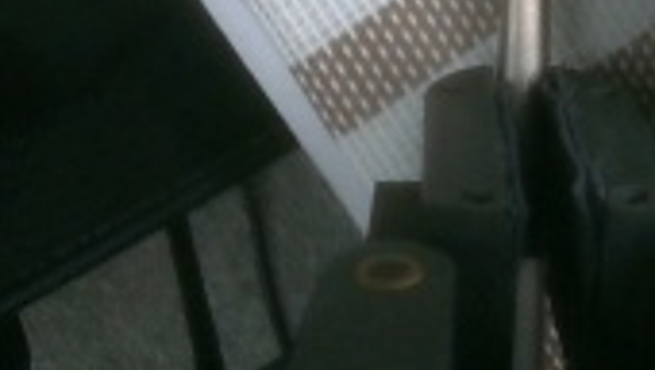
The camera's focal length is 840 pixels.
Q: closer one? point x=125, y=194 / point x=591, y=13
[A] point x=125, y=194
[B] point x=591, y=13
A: [B]
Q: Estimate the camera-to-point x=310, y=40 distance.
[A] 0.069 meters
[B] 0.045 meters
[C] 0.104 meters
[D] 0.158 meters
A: [C]
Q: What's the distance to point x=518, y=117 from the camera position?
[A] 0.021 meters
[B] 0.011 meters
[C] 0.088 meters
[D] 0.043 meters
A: [C]
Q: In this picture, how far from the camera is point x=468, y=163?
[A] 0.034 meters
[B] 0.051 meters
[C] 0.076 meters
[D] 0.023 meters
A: [C]
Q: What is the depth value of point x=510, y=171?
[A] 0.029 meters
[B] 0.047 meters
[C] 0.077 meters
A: [C]
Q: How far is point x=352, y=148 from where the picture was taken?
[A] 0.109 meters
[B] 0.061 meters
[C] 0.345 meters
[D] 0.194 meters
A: [A]
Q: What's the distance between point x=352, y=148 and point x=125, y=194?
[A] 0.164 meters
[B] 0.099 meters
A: [A]
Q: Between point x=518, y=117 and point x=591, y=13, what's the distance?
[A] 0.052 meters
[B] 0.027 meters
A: [B]
